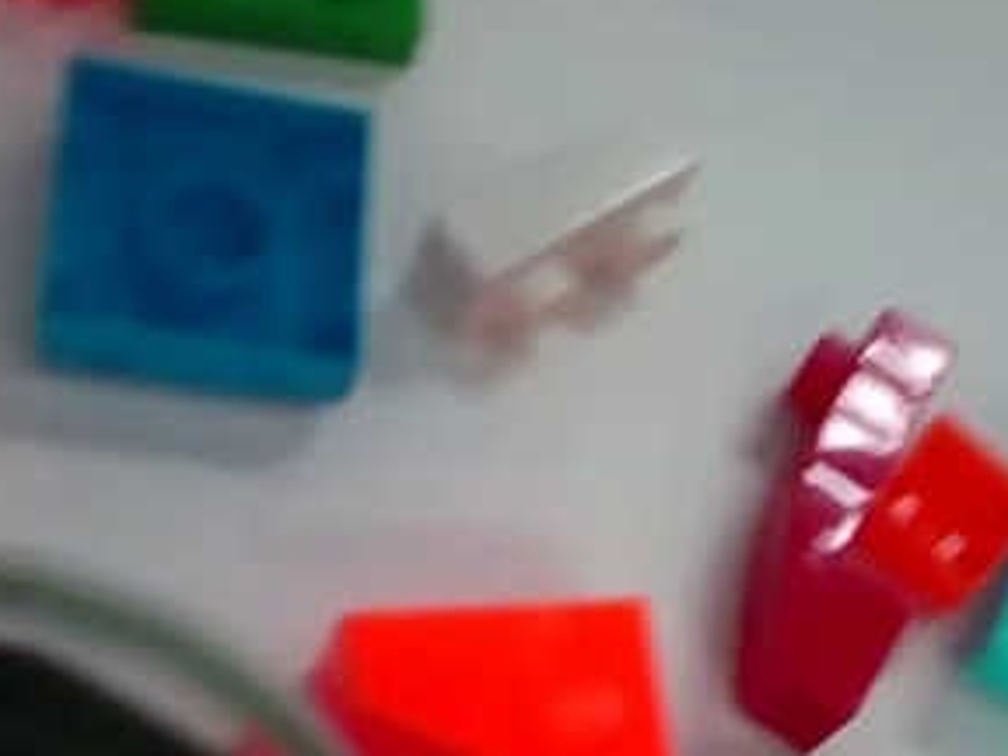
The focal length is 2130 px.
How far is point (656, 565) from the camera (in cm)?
23.7
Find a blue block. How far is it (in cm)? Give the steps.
Pixel: (204, 232)
Endpoints: (49, 212), (361, 251)
Size in pixels = √((361 − 49)² + (251 − 212)²) = 314 px
Real size ≈ 3.2 cm
Depth = focal length × real size ÷ size in pixels = 2130 × 3.2 ÷ 314 = 21.7 cm
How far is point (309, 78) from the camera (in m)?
0.244
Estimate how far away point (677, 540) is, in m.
0.239
